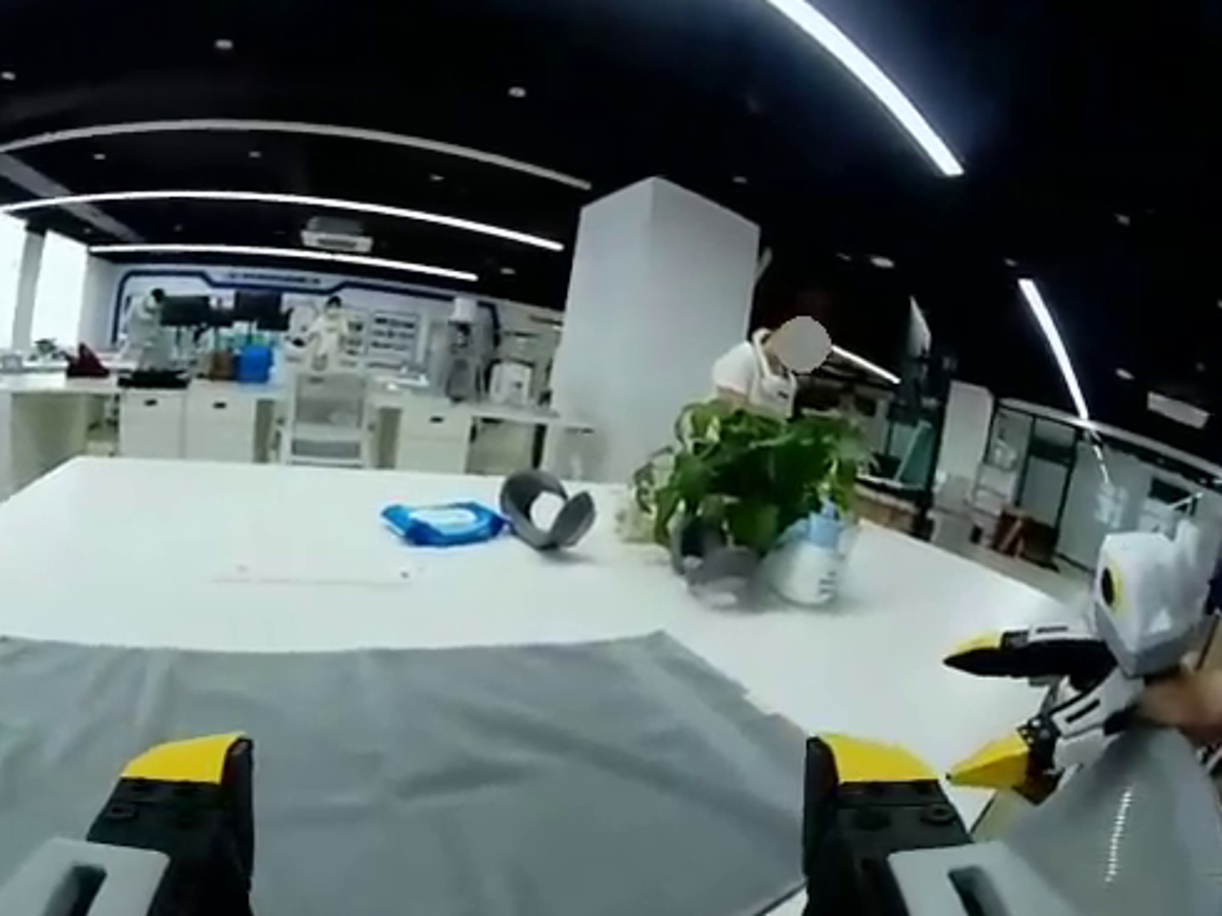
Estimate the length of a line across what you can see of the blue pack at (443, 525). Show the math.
Actual span: about 18.2 cm
Opposite edges: (389, 525), (503, 525)
Apparent span = 503 - 389 = 114 px
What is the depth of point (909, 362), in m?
1.711
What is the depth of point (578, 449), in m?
3.702
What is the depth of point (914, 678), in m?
0.523
